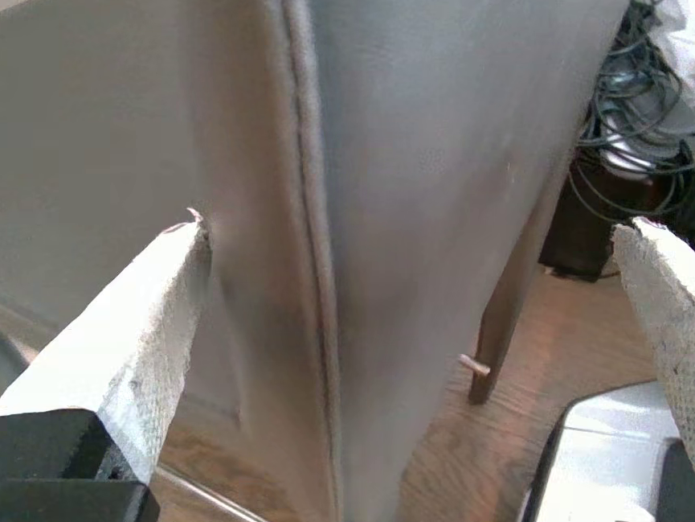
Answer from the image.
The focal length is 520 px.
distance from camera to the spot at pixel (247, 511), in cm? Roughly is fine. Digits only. 70
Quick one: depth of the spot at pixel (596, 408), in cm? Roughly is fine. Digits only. 51
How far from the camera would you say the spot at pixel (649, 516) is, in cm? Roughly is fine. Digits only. 45
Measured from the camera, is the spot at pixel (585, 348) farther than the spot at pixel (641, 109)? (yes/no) Yes.
